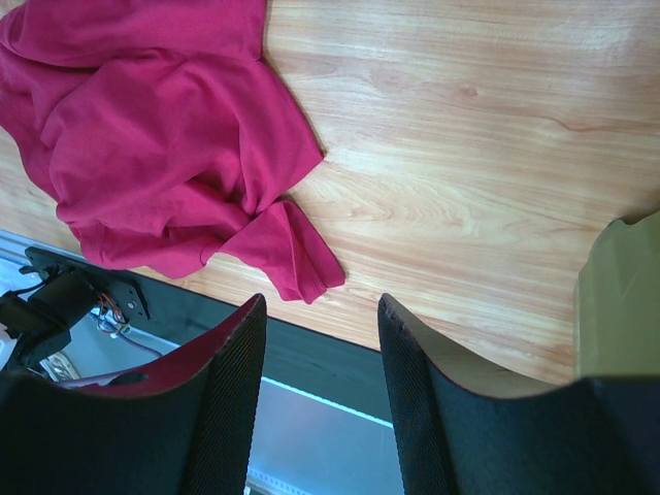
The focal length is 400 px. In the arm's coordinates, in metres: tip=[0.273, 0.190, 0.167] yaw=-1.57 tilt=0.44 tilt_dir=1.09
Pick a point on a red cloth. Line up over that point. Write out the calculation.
Red cloth: at (145, 110)
Where the gripper would land: (413, 143)
Error right in the picture: about -0.180 m
Error up in the picture: about 0.012 m
Picture right, in the arm's axes = (cos(yaw), sin(yaw)) = (cos(-1.57), sin(-1.57)) = (0.001, -1.000)
Picture up, in the arm's axes = (-sin(yaw), cos(yaw)) = (1.000, 0.001)
Move = error right * picture right + error up * picture up = -0.180 * (0.001, -1.000) + 0.012 * (1.000, 0.001) = (0.012, 0.180) m
Target = tip + move = (0.273, 0.190) + (0.012, 0.180) = (0.285, 0.370) m
Length of the move = sqrt(0.012^2 + 0.180^2) = 0.180 m
Lined up before the move (within 0.02 m)? 0.180 >= 0.02, so no
